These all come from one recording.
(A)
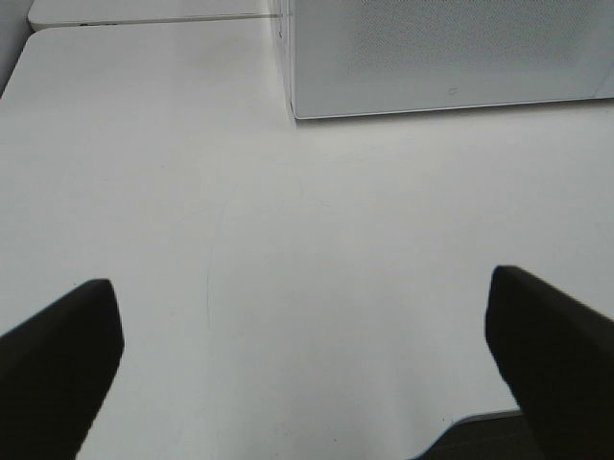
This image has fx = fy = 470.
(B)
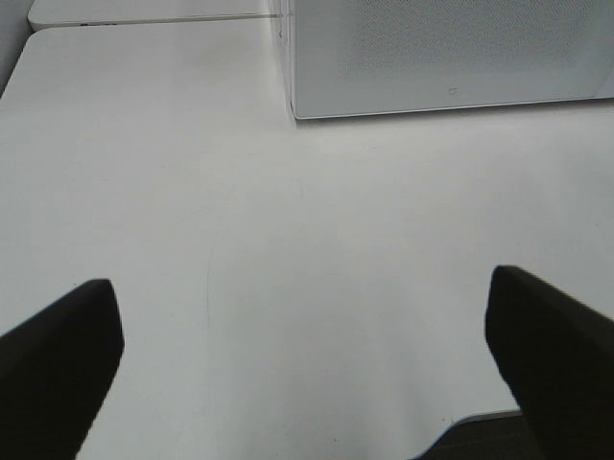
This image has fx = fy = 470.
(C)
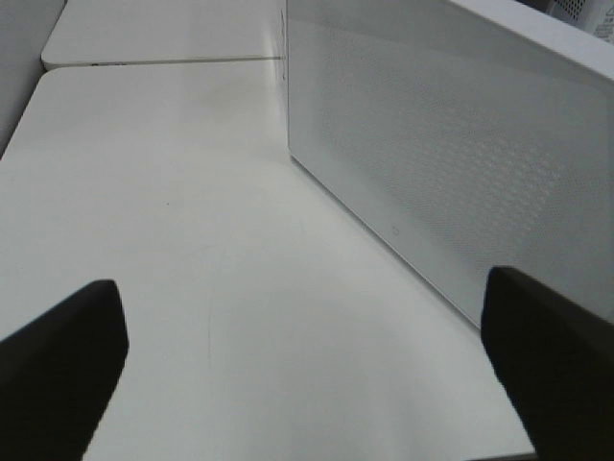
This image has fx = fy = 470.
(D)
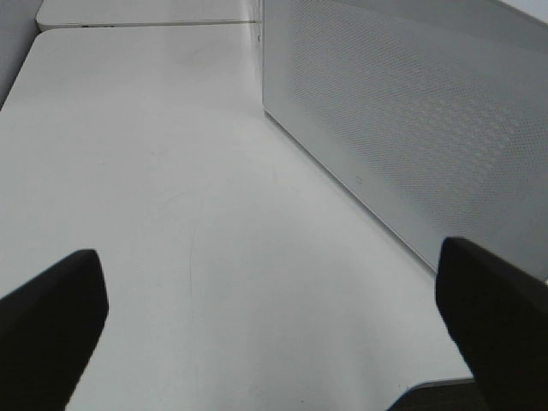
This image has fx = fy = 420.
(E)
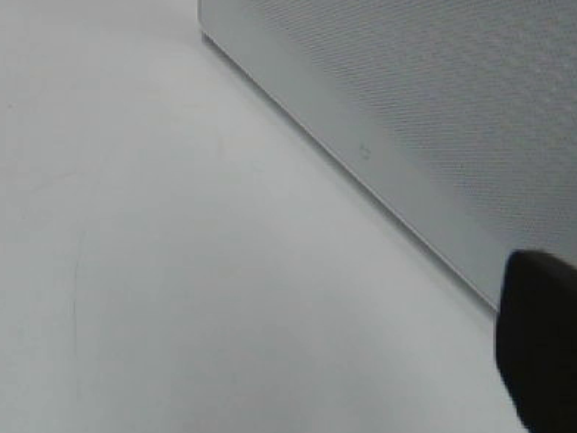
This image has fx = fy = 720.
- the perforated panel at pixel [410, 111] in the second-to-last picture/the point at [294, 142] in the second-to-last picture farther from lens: point at [294, 142] in the second-to-last picture
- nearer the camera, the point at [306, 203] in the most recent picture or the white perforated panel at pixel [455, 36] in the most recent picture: white perforated panel at pixel [455, 36] in the most recent picture
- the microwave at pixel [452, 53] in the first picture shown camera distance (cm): 49.6
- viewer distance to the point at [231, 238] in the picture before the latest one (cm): 43.3
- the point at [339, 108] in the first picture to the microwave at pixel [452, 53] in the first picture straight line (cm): 13.0
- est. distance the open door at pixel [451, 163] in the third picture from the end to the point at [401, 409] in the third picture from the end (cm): 18.7
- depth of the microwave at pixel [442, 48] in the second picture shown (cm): 49.0
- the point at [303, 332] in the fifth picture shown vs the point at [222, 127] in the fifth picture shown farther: point at [222, 127] in the fifth picture shown
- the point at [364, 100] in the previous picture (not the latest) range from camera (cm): 38.4
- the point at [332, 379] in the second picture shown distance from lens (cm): 36.4
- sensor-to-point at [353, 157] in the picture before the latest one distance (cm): 43.6
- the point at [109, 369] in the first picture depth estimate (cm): 11.5
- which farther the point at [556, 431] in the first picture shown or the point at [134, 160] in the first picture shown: point at [134, 160] in the first picture shown
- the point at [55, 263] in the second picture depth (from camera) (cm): 43.0
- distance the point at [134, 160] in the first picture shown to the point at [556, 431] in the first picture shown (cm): 48.9
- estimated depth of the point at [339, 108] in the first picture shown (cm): 53.2
